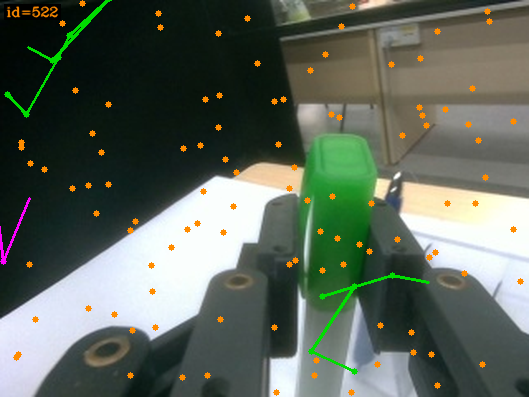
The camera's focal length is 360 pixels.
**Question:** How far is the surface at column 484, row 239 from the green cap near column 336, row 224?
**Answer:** approx 0.331 meters

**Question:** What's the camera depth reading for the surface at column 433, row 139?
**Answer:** Looks like 1.975 meters.

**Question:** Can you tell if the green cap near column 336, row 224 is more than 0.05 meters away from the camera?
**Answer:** yes

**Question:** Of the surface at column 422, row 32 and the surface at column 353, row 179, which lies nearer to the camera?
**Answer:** That would be the surface at column 353, row 179.

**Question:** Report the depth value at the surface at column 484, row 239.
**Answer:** Close to 0.338 meters.

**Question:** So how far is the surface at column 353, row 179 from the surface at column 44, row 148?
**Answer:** Estimated: 1.104 meters.

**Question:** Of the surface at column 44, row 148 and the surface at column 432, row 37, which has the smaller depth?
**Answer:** It looks like the surface at column 44, row 148 is nearer.

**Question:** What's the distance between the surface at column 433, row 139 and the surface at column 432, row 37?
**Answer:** Roughly 0.696 meters in a straight line.

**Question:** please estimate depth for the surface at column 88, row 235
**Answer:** It's 1.099 meters away.

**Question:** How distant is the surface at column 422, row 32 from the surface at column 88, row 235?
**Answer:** Around 1.465 meters, point to point.

